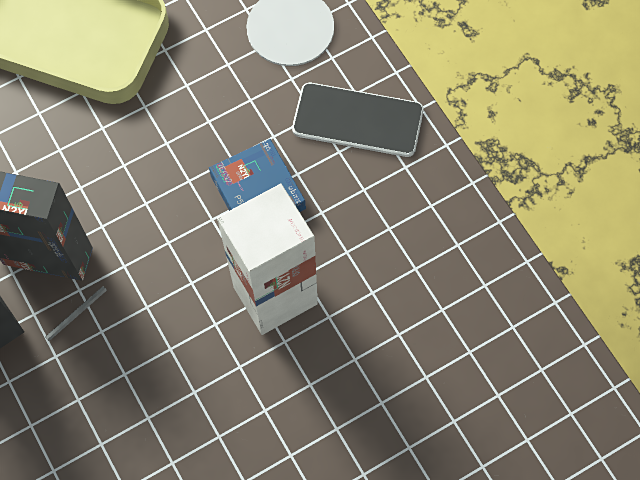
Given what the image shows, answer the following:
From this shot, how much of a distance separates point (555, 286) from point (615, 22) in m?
1.28

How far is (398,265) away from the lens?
1343 mm

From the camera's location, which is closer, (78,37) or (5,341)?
(5,341)

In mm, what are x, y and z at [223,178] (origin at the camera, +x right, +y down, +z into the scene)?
(-108, -69, 1357)

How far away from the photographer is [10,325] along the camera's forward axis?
4.210ft

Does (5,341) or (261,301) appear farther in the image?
(5,341)

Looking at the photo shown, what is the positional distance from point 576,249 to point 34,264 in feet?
4.10

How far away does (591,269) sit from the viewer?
89.39 inches

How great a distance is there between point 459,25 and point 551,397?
1328mm

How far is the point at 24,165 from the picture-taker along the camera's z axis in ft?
4.57

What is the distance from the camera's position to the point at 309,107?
140.7 cm

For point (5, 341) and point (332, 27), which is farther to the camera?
point (332, 27)

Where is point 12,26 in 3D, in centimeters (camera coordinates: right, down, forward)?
(-37.0, -25.7, 145.9)

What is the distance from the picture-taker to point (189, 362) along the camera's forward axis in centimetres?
130.5

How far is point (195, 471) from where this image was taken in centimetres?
126.2

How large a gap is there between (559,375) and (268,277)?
347 mm

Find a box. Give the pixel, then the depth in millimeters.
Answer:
(254, 176), 1357 millimeters

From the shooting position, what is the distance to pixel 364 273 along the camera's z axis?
1.34m
